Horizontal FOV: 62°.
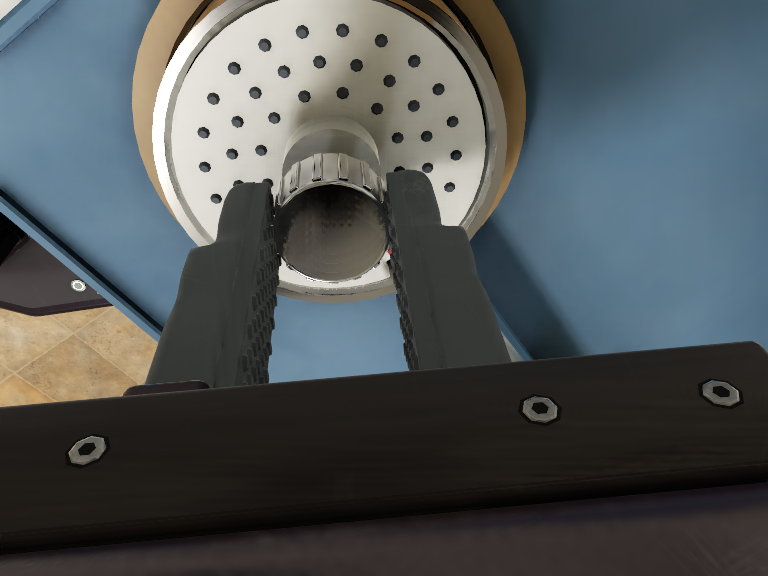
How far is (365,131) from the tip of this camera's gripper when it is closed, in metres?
0.03

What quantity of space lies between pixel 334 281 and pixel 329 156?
0.100ft

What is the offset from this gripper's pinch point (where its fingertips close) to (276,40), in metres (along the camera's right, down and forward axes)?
(-0.014, -0.044, 0.002)

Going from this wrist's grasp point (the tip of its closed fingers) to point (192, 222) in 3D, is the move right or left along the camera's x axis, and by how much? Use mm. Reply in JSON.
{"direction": "left", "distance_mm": 44}

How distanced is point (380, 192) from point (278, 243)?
0.03m

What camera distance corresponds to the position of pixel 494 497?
6.4 cm

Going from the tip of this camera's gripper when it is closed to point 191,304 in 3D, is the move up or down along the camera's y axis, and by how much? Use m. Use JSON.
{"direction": "down", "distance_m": 0.022}

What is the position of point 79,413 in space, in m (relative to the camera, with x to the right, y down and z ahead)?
(-0.036, 0.015, 0.076)

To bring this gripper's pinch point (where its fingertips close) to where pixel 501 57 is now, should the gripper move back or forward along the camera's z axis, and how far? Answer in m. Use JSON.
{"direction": "forward", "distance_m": 0.027}

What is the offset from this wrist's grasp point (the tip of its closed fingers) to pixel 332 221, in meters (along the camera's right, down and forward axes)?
(0.001, 0.004, -0.012)

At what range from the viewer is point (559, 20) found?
0.20m

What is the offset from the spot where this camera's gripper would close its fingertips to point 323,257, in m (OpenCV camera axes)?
(-0.002, 0.012, -0.006)

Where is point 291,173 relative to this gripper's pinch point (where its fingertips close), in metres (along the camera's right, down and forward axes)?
(-0.009, -0.008, -0.009)

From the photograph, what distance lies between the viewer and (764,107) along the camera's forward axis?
217 mm

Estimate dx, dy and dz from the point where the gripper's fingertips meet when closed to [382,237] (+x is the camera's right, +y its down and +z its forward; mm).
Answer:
(13, 7, -8)

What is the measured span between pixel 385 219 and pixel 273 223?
0.087 feet

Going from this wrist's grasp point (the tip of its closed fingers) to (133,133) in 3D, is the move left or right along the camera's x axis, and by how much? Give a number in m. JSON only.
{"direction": "left", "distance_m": 0.067}

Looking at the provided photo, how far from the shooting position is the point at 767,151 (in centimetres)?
22.7

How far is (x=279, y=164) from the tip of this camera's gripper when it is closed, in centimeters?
3.2

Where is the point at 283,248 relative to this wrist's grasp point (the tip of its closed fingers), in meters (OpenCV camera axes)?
(-0.011, 0.010, -0.009)
